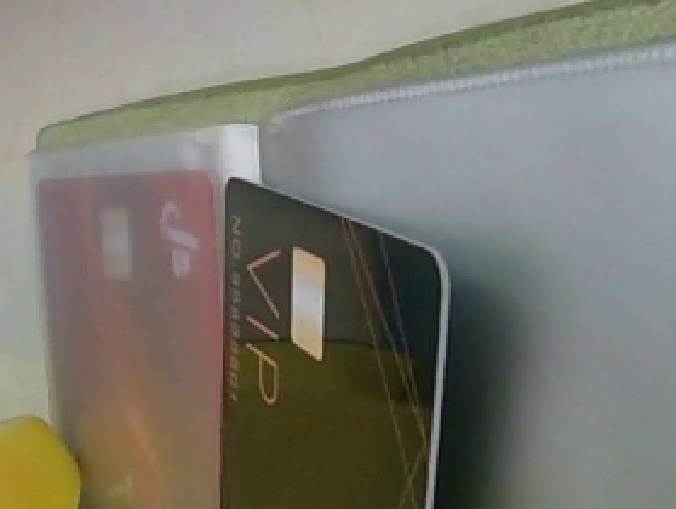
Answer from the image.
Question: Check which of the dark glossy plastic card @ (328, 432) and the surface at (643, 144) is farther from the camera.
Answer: the dark glossy plastic card @ (328, 432)

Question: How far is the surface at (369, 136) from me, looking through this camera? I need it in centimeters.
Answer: 10 centimeters

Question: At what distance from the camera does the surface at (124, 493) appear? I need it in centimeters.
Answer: 15 centimeters

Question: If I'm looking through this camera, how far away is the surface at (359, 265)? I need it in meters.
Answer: 0.10 meters

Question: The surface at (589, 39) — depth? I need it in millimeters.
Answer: 91 millimeters

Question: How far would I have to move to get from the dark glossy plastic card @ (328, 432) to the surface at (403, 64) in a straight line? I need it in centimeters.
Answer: 4 centimeters

